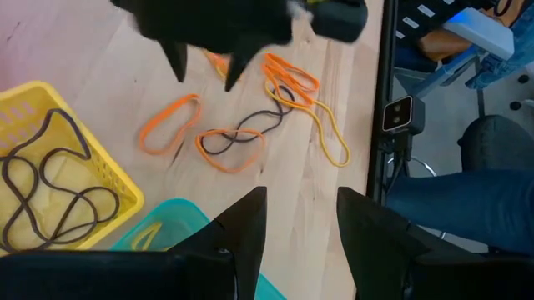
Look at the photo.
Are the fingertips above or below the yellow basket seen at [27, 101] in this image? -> The fingertips appear below the yellow basket seen at [27, 101] in the image.
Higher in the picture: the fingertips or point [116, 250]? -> The fingertips are higher in the picture.
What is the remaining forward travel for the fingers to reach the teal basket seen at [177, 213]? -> The teal basket seen at [177, 213] is 3.6 in ahead.
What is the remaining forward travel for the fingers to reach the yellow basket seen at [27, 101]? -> The yellow basket seen at [27, 101] is 3.5 in ahead.
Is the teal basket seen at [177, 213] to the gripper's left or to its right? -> I'm going with left.
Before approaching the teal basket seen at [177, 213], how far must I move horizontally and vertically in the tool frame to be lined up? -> Aligning the claw with the teal basket seen at [177, 213] in the gripper frame takes 3.3 in to the left and 2.6 in down.
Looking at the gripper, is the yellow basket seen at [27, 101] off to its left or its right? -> Looks like left.
